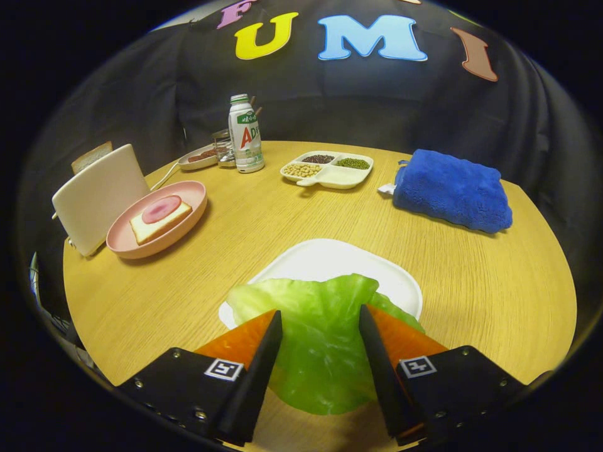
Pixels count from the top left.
The vector from the white tray at x=342, y=263 to the white bottle at x=245, y=135 has a length of 13.5 inches.
The vector from the round pink ham slice at x=161, y=208 to pixel x=190, y=302 has a length of 8.1 inches.
The distance from the camera to the round pink ham slice at x=161, y=208 is 11.6 inches.
